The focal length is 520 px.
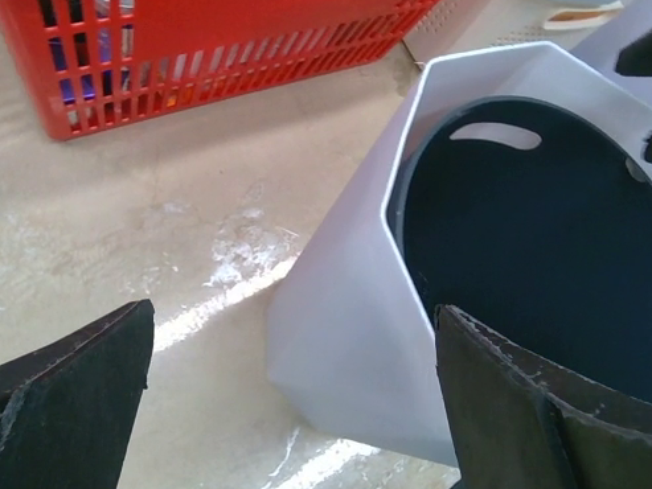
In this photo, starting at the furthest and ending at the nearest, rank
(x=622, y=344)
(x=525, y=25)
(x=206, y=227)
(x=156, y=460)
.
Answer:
(x=525, y=25), (x=206, y=227), (x=156, y=460), (x=622, y=344)

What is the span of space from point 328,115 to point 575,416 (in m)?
0.522

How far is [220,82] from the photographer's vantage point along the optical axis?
18.69 inches

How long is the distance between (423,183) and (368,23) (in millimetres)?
230

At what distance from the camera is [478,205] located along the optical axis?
0.359 metres

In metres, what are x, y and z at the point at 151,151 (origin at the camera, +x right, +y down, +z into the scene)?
(-0.163, -0.087, 0.475)

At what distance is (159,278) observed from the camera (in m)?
0.440

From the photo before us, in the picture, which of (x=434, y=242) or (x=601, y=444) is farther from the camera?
(x=434, y=242)

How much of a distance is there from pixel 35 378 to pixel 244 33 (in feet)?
1.214

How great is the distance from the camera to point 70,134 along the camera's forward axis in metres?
0.433

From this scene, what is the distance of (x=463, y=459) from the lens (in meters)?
0.119

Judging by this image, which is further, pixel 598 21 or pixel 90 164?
pixel 598 21

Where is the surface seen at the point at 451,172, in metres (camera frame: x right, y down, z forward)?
(0.081, -0.047, 0.333)

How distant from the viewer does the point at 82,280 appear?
0.416 m

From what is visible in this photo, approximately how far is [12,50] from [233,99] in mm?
234

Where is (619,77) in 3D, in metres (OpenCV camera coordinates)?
(0.424, -0.242, 0.735)

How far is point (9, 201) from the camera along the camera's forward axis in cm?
41.4

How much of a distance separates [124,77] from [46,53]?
7.9 centimetres

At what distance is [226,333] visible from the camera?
44.6 cm

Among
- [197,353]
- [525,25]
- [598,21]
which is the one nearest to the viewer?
[197,353]

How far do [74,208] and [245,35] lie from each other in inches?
8.03

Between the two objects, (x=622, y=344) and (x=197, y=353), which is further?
(x=197, y=353)

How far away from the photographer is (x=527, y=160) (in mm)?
319
